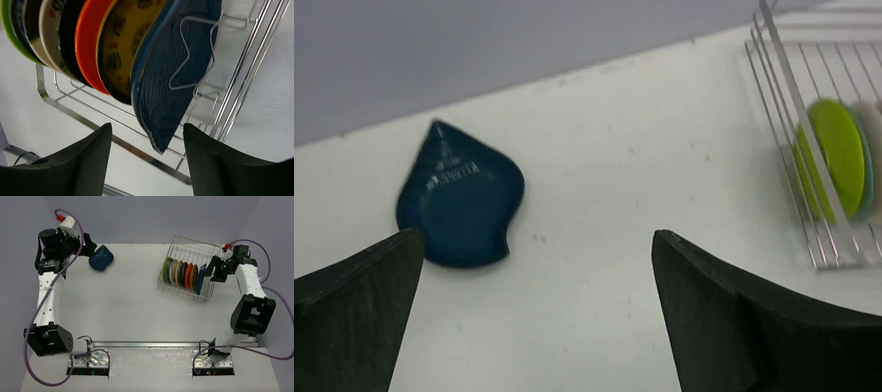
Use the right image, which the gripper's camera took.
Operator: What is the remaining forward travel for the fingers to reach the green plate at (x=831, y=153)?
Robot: 23.2 centimetres
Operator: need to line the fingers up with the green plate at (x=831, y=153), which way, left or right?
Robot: Right
